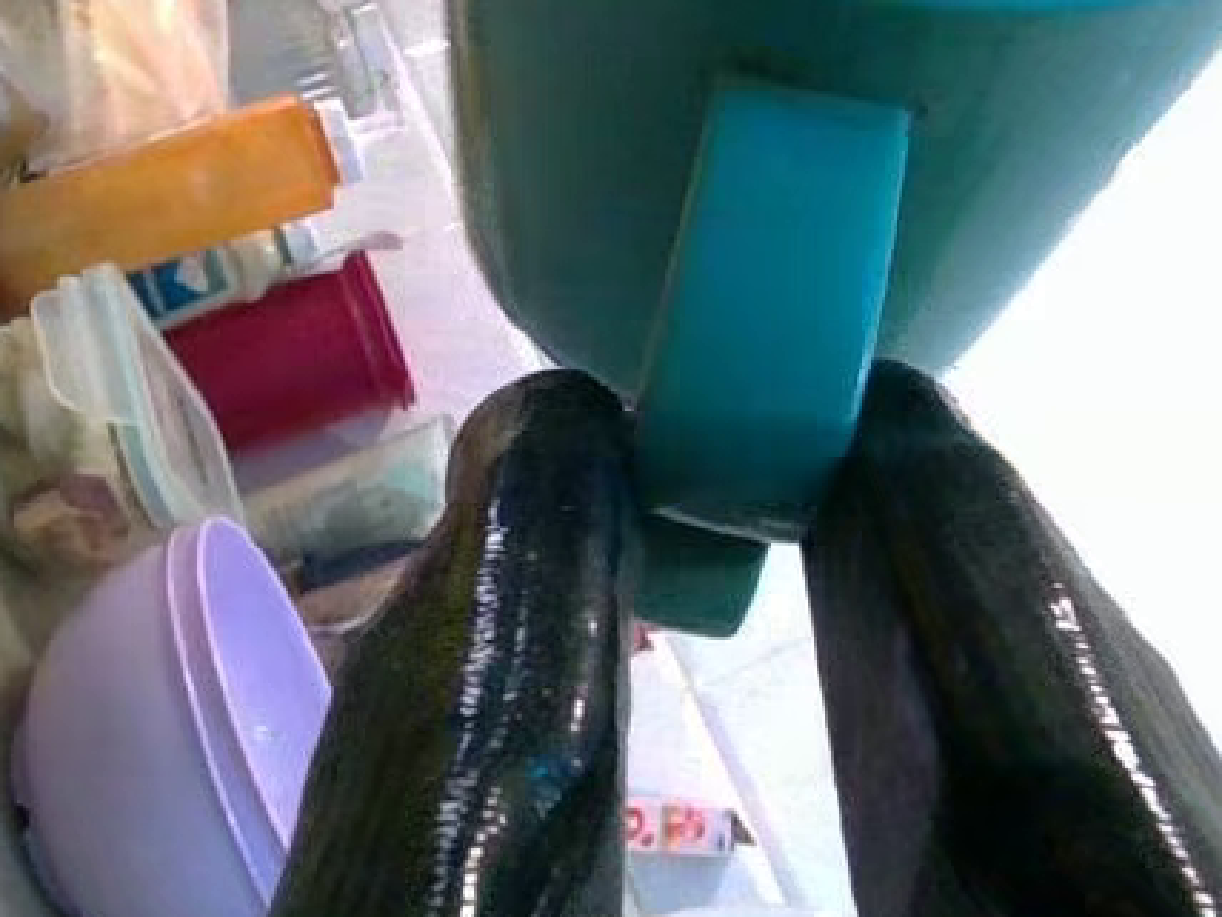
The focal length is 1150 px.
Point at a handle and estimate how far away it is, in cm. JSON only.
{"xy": [780, 258], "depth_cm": 8.0}
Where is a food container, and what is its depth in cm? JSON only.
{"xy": [95, 444], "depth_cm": 38.3}
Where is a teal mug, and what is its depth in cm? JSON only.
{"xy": [820, 9], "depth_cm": 7.9}
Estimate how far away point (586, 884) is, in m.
0.06
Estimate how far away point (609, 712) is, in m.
0.06
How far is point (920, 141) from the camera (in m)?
0.09
